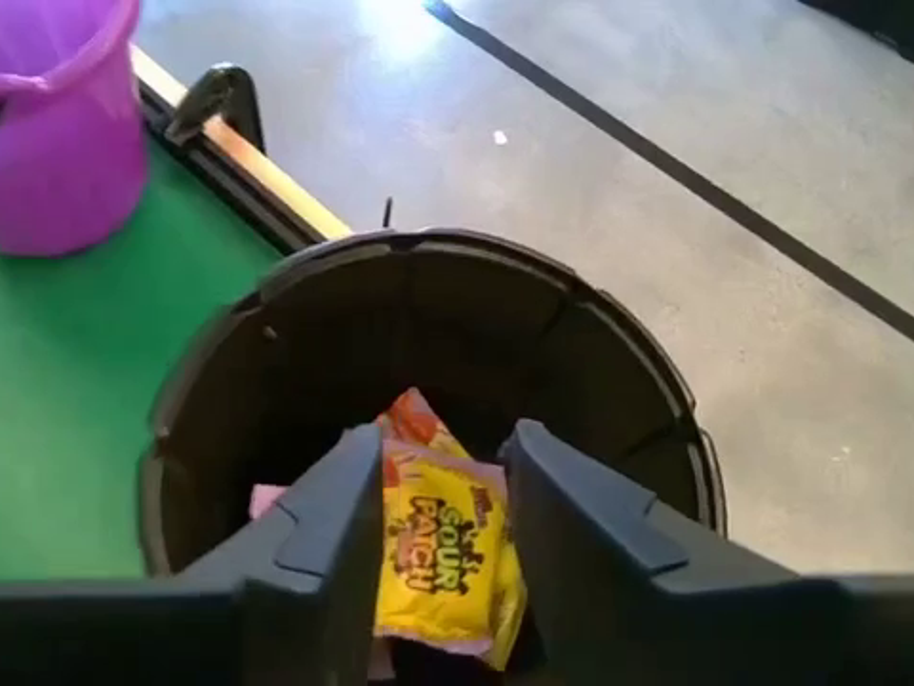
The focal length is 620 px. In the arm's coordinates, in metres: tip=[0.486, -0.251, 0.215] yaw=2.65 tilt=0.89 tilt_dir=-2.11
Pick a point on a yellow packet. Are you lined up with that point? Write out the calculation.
Yellow packet: pixel (438, 544)
Where the gripper would land if it went straight down: (394, 594)
Gap right in the picture ≈ 0.019 m
Gap up in the picture ≈ 0.020 m
Picture right, in the arm's axes = (cos(yaw), sin(yaw)) = (cos(2.65), sin(2.65)) = (-0.882, 0.472)
Picture up, in the arm's axes = (-sin(yaw), cos(yaw)) = (-0.472, -0.882)
Move = gap right × picture right + gap up × picture up = 0.019 × (-0.882, 0.472) + 0.020 × (-0.472, -0.882) = (-0.026, -0.009) m
Goal = tip + move = (0.486, -0.251) + (-0.026, -0.009) = (0.460, -0.260) m
Distance to move = √((-0.026)² + (-0.009)²) = 0.028 m
Lined up (within 0.02 m)? 0.028 ≥ 0.02, so no
